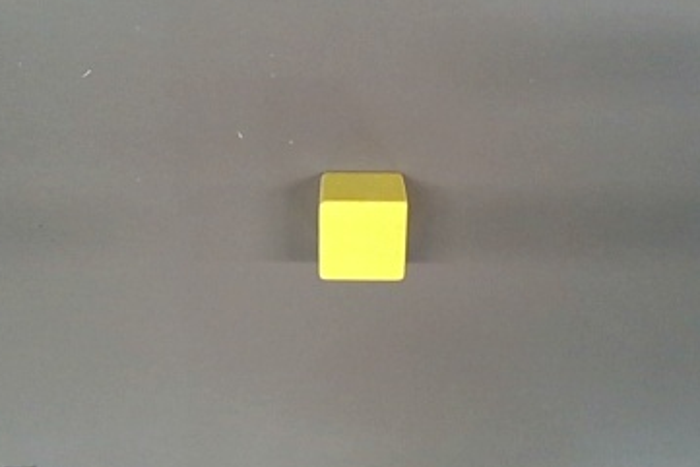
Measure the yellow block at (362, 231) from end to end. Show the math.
Real span ≈ 6.5 cm
Opposite edges: (362, 173), (362, 280)
Span in pixels = 280 - 173 = 107 px
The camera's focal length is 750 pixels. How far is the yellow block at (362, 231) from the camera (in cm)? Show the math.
Depth = focal length * real span / span in pixels = 750 * 6.5 / 107 = 45.6 cm
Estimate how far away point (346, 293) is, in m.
0.492
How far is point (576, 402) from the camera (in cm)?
52.1
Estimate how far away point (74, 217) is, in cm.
47.6
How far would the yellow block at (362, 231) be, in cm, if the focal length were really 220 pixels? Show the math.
Depth = focal length * real span / span in pixels = 220 * 6.5 / 107 = 13.4 cm
